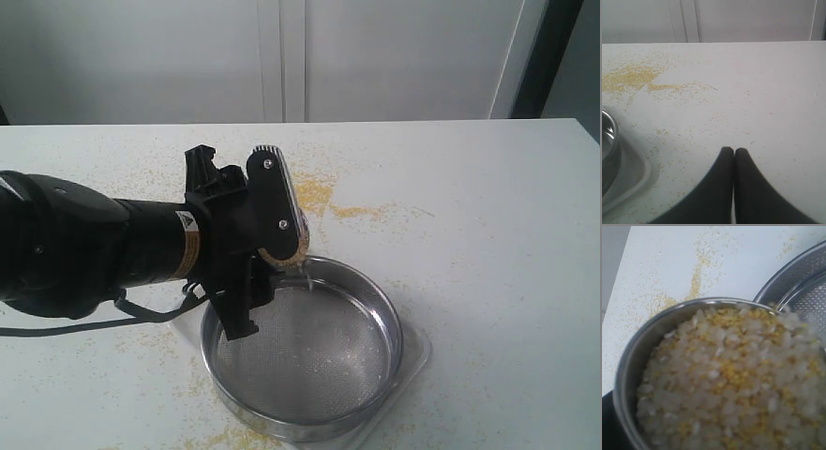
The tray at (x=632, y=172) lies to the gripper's left.
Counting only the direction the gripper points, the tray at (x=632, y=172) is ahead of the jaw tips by 16.2cm.
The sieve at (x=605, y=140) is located 31.4cm from the end effector's fingertips.
